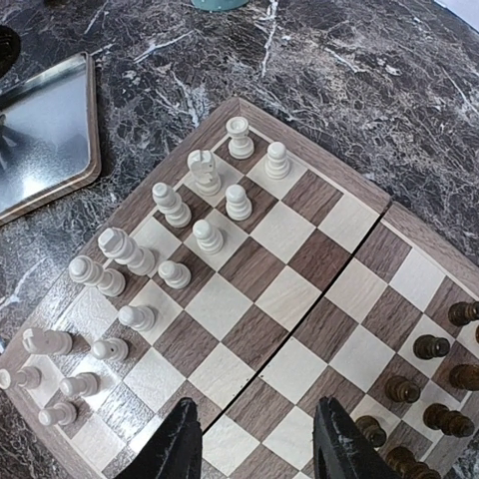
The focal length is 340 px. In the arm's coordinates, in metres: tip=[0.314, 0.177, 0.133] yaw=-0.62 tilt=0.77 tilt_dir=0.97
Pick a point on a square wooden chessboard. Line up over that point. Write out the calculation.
Square wooden chessboard: at (315, 299)
Spot straight below the gripper: (262, 383)
Error right in the picture ≈ 0.033 m
Error up in the picture ≈ 0.049 m
Picture right, in the arm's axes = (cos(yaw), sin(yaw)) = (cos(-0.62), sin(-0.62)) = (0.814, -0.581)
Picture up, in the arm's axes = (-sin(yaw), cos(yaw)) = (0.581, 0.814)
Move = error right × picture right + error up × picture up = 0.033 × (0.814, -0.581) + 0.049 × (0.581, 0.814) = (0.055, 0.021) m
New position = tip + move = (0.314, 0.177) + (0.055, 0.021) = (0.369, 0.198) m
Distance to move = √(0.055² + 0.021²) = 0.059 m
Lined up before moving (within 0.02 m)? 0.059 ≥ 0.02, so no
